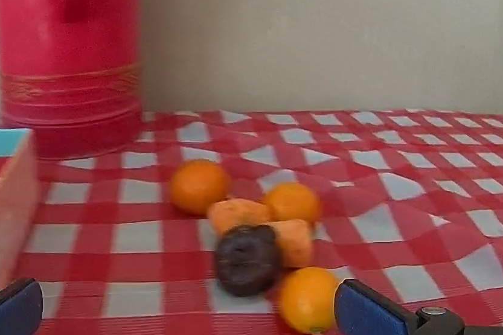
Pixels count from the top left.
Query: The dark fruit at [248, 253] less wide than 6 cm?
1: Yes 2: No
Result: 1
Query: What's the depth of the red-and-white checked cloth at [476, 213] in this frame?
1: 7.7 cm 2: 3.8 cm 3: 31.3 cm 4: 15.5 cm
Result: 3
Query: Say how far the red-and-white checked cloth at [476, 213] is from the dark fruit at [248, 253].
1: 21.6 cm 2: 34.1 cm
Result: 1
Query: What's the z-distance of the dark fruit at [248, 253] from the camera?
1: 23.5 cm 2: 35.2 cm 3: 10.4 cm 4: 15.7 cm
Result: 1
